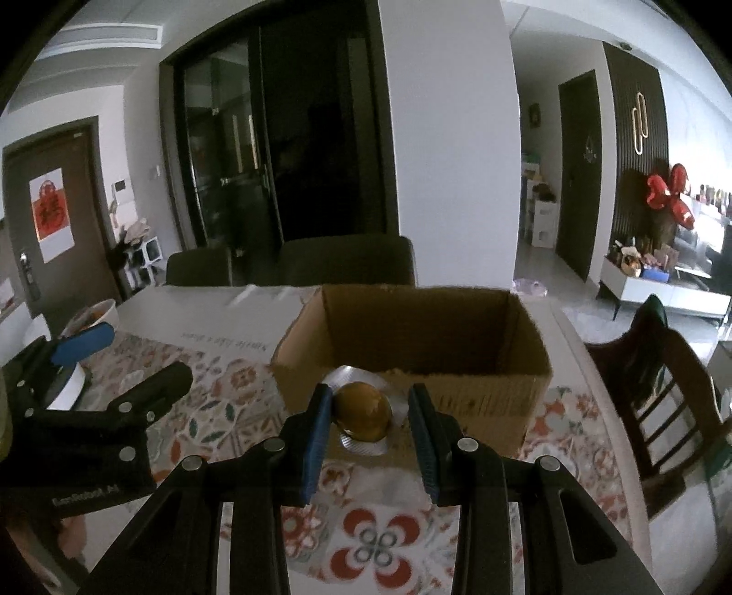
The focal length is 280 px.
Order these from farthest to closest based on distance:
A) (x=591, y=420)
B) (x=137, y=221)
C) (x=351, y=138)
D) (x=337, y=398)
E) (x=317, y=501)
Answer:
(x=137, y=221) → (x=351, y=138) → (x=591, y=420) → (x=317, y=501) → (x=337, y=398)

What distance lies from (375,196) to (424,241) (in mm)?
360

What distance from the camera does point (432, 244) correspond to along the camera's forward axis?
1347 millimetres

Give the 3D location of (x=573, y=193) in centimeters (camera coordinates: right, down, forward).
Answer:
(218.6, -130.9, 223.9)

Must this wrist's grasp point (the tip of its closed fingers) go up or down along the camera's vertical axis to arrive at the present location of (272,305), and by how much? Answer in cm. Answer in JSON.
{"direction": "up", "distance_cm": 5.9}

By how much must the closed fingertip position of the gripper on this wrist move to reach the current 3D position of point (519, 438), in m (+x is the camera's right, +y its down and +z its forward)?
(0.135, 0.076, 0.086)

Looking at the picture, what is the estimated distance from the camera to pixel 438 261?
4.543 feet

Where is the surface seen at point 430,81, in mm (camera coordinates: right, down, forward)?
(269, -1043, 916)

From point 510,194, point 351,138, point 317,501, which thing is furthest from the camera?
point 351,138

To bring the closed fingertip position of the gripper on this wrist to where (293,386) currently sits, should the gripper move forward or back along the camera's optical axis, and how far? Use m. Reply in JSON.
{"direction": "forward", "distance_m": 0.099}

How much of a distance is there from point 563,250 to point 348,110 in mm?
2767

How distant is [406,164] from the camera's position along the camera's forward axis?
1160 millimetres

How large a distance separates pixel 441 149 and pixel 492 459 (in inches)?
52.10

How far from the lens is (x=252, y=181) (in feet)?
4.82

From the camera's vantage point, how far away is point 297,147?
136.2cm

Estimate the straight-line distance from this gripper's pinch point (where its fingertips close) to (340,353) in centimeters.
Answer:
26.0

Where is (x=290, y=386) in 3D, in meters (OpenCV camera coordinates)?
(-0.068, 0.061, 0.229)

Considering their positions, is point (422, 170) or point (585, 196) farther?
point (585, 196)

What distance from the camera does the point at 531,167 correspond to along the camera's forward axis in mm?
3038

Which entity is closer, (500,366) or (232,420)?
(500,366)

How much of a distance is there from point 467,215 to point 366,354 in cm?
110.3

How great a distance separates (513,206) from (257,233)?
148.7 centimetres

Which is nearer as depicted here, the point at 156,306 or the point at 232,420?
the point at 232,420

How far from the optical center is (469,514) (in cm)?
5.0

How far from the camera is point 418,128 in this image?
105.6 centimetres

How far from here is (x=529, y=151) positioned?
3.11 m

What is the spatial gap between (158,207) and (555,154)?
409.2 centimetres
